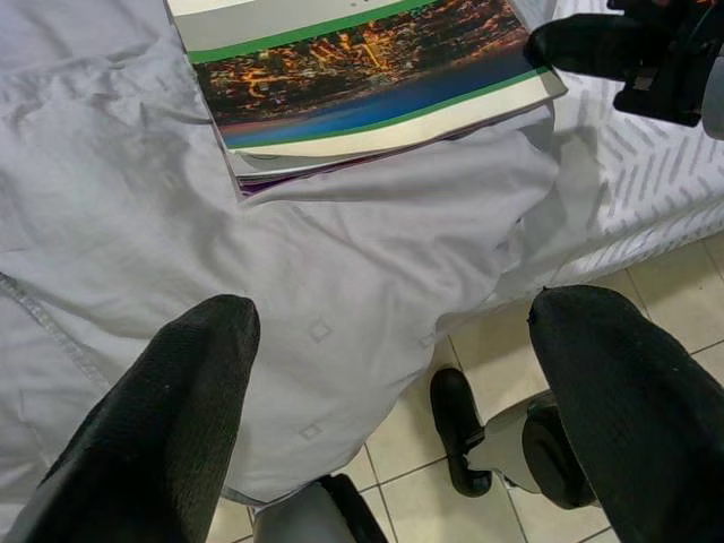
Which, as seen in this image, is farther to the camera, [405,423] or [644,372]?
[405,423]

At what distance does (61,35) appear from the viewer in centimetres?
27.2

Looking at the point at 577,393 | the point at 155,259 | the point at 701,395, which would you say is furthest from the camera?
the point at 155,259

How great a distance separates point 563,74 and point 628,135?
7.0 cm

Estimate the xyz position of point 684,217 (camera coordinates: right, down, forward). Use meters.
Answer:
(0.278, -0.049, 0.394)

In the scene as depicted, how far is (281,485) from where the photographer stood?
0.271m

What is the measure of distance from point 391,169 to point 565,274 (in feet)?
0.724

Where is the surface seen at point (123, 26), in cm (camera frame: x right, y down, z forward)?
(-15.1, -15.3, 27.8)

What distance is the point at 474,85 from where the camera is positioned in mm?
275

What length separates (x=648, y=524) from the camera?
6.3 cm

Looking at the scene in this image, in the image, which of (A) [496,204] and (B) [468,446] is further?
(B) [468,446]

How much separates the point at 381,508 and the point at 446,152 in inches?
24.50

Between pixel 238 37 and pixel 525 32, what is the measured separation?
18.0cm

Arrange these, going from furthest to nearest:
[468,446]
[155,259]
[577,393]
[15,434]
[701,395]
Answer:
[468,446] → [15,434] → [155,259] → [577,393] → [701,395]

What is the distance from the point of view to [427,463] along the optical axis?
727 millimetres

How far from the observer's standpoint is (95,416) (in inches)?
2.40

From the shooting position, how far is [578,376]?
80mm

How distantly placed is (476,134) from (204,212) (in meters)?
0.162

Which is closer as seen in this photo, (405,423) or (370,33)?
(370,33)

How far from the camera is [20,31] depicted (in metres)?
0.270

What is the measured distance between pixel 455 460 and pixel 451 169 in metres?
0.582

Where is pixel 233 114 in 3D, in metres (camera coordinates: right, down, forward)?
(-0.074, -0.087, 0.249)

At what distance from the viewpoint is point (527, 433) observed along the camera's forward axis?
0.424 m
